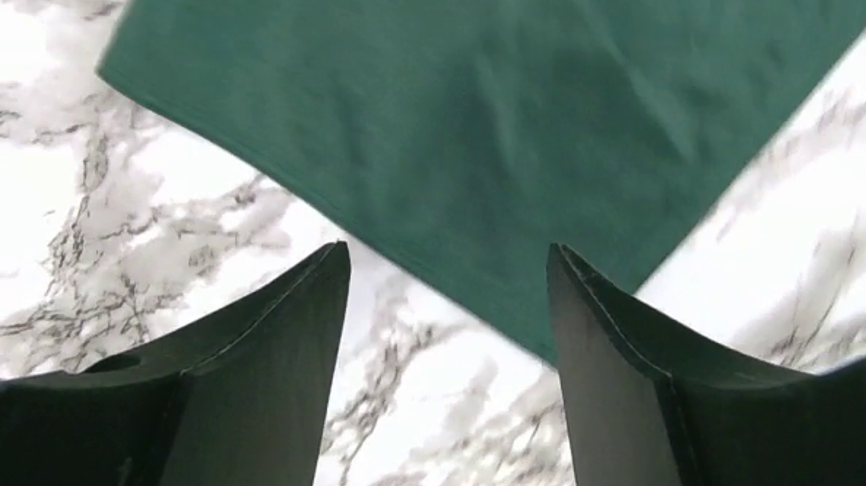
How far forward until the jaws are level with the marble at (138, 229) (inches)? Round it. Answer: ~3 inches
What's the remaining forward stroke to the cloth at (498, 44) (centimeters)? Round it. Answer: ~11 centimeters
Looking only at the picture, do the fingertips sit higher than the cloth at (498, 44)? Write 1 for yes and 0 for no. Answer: 0
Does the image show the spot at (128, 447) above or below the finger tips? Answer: Below
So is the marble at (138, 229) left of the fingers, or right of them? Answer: Left
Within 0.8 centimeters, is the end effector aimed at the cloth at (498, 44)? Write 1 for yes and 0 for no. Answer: 0
